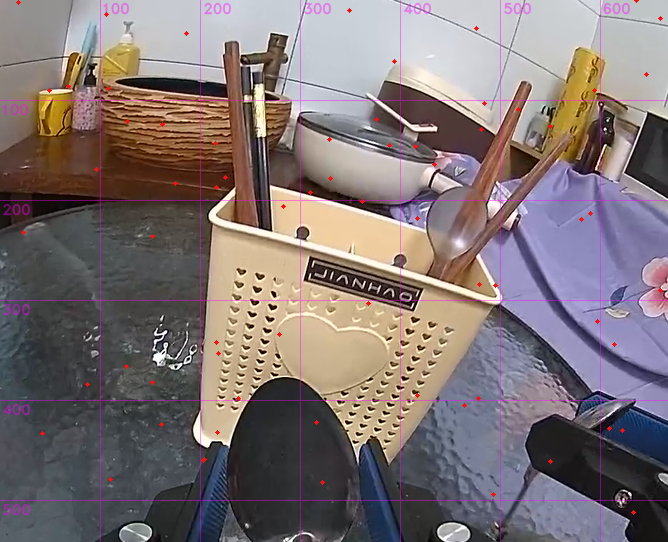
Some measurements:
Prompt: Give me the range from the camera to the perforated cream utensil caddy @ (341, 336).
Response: 212 mm

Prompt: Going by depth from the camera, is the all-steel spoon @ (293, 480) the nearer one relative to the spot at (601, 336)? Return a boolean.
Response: True

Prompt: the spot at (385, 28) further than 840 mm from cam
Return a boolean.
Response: True

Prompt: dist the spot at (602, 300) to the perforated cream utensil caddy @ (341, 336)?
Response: 754 mm

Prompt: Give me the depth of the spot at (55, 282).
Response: 369 mm

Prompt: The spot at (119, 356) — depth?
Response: 311 mm

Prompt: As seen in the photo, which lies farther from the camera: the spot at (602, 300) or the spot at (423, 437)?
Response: The spot at (602, 300)

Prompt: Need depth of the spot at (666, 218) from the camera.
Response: 770 mm

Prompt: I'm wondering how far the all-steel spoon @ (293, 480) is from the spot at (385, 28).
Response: 1200 mm

